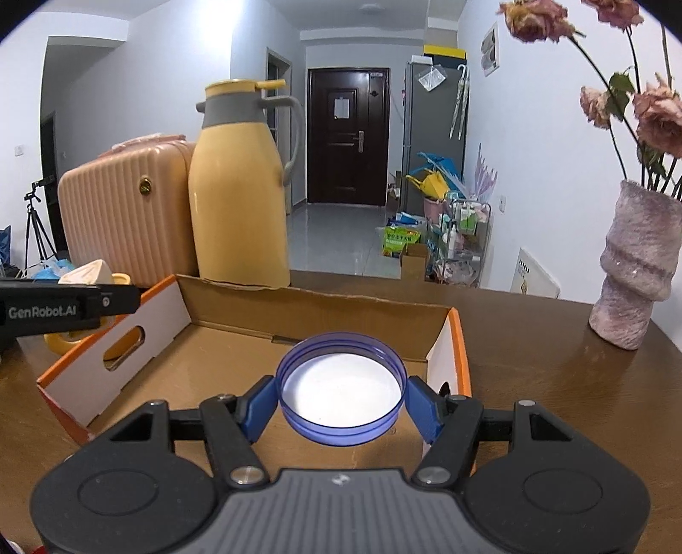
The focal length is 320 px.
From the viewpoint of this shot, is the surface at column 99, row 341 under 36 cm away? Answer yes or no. yes
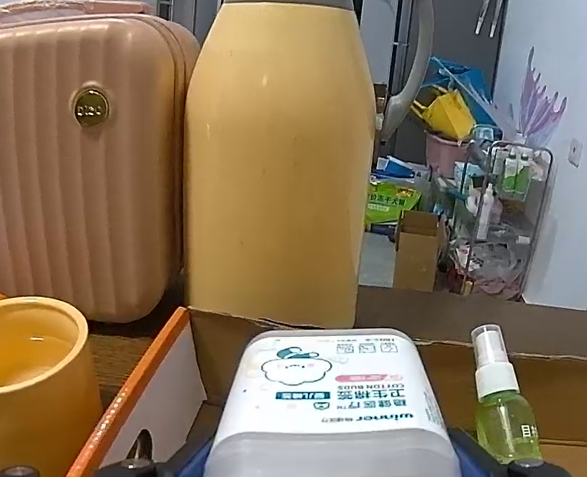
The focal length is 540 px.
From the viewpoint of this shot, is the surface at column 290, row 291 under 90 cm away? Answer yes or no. yes
